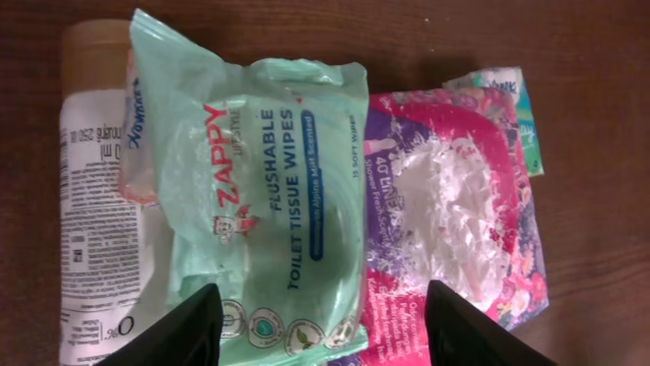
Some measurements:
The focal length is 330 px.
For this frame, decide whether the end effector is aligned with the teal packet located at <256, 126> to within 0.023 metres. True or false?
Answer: false
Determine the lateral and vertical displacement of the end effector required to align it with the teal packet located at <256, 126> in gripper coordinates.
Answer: 2.0 centimetres left, then 4.5 centimetres up
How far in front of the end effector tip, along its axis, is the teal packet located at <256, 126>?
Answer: approximately 2.4 centimetres
